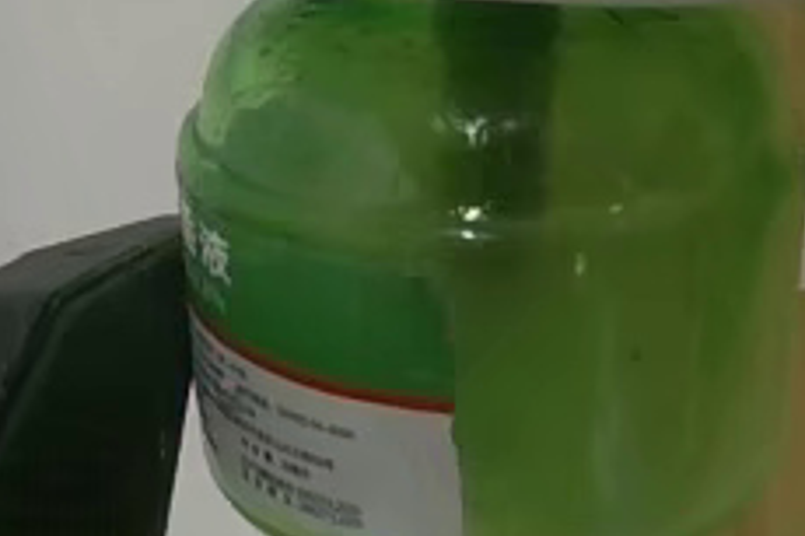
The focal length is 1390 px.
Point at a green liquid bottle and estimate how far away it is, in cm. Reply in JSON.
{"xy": [488, 278], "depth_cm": 8.6}
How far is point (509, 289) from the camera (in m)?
0.09
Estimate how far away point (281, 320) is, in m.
0.09
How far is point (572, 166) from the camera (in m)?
0.09
